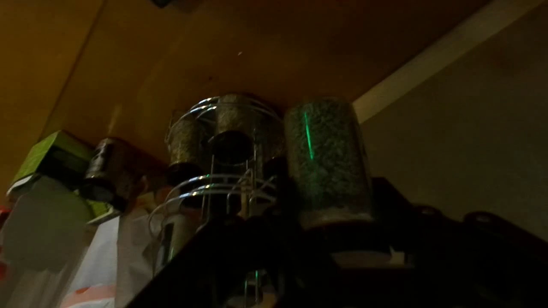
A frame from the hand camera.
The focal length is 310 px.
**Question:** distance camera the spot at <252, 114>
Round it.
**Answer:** approximately 15 inches

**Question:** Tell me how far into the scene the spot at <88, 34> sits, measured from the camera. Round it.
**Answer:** approximately 14 inches

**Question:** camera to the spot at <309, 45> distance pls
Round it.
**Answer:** approximately 15 inches

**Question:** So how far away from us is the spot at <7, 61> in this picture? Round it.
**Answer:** approximately 15 inches

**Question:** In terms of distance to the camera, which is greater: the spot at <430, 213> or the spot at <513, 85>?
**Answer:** the spot at <513, 85>

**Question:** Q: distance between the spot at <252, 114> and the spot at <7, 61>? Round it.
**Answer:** approximately 12 inches

